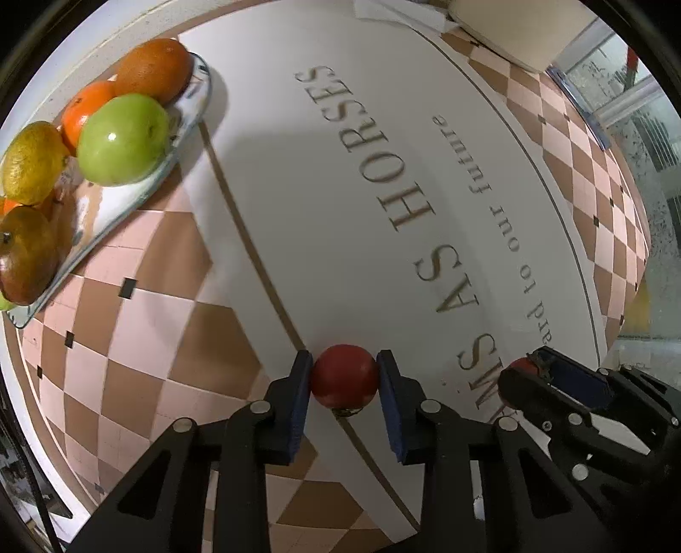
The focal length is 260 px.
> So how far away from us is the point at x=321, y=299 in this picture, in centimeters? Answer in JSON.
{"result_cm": 13.8}
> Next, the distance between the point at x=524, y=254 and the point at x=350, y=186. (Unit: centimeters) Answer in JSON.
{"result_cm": 13.4}
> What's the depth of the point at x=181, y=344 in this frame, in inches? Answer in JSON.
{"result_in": 5.0}
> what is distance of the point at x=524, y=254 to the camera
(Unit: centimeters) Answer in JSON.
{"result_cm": 15.6}
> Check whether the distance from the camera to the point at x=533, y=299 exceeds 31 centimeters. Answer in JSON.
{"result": false}
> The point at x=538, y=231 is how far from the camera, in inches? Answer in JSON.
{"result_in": 6.3}
